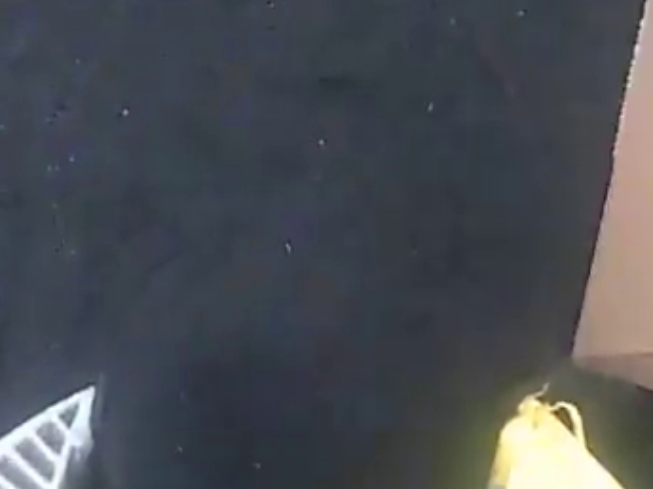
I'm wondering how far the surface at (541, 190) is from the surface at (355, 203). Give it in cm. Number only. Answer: 4.6
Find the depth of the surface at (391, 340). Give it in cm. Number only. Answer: 19.4
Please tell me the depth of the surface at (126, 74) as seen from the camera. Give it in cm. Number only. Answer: 18.6
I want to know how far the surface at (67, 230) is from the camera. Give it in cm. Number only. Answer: 17.6
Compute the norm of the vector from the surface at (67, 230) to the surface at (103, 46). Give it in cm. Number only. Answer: 4.2
